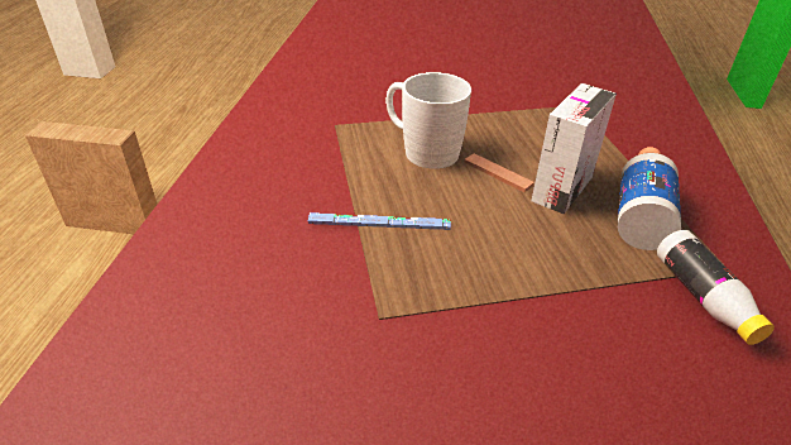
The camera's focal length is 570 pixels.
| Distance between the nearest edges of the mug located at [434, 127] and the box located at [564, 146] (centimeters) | 12 cm |
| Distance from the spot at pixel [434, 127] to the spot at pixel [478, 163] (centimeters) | 10 cm |
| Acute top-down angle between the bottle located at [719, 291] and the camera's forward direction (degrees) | 16° |
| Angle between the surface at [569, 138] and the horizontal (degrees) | 90° |
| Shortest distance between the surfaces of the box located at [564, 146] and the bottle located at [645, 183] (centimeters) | 4 cm |
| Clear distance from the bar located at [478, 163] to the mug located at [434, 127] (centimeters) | 1 cm |
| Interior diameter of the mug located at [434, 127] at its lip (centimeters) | 9 cm |
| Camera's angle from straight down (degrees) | 50° |
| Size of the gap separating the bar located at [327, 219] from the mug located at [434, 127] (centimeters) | 12 cm |
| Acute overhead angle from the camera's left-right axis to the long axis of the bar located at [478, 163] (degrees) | 43° |
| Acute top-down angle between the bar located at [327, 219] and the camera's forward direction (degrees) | 88° |
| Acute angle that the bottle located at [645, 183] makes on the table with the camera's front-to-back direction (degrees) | 19° |
